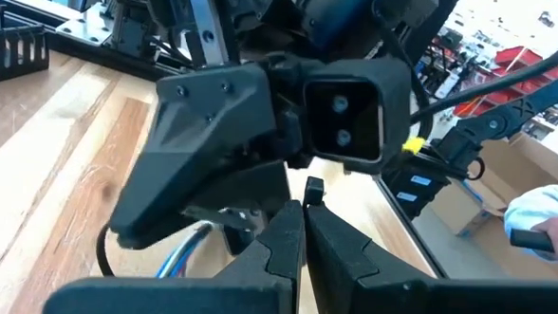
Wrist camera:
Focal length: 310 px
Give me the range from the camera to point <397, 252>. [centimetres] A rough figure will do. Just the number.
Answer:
33
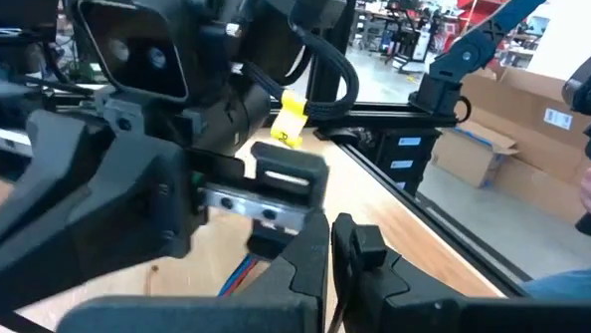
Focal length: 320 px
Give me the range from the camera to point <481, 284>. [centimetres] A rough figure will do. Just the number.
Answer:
23
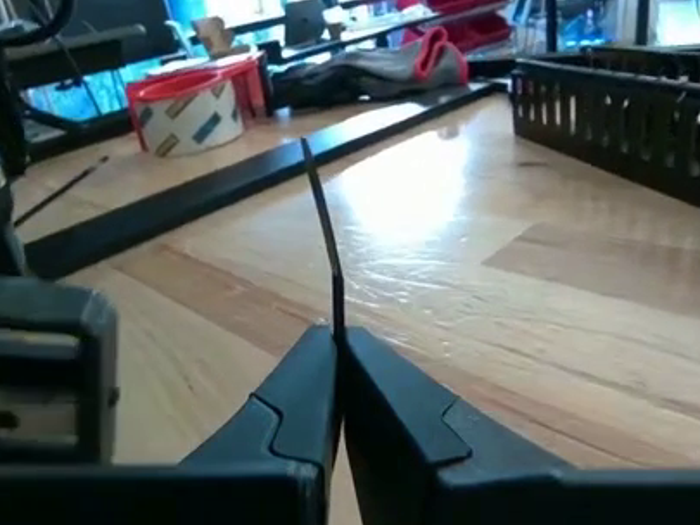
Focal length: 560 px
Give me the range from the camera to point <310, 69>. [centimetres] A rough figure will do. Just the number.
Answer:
57
